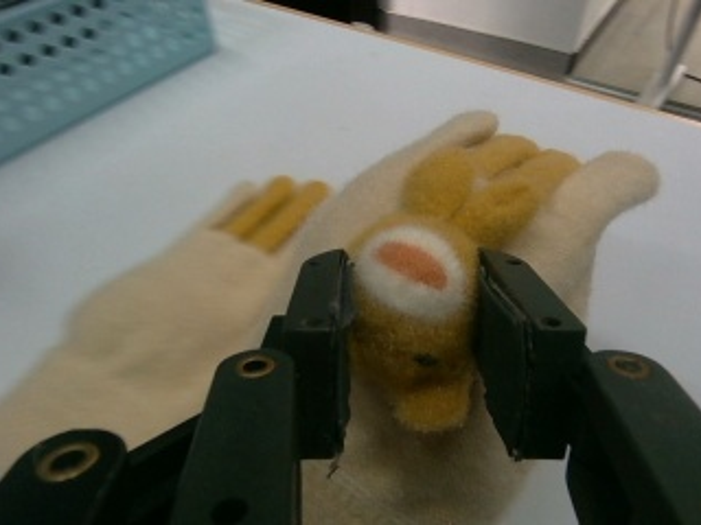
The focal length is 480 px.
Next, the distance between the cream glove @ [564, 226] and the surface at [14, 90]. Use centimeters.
About 35.2 centimeters.
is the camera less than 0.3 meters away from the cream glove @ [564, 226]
Yes.
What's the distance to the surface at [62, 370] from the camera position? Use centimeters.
About 22.6 centimeters.
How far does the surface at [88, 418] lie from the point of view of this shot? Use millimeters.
About 209 millimeters.
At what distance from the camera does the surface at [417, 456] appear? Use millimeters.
About 116 millimeters.
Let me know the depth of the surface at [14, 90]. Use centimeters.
About 31.8 centimeters.
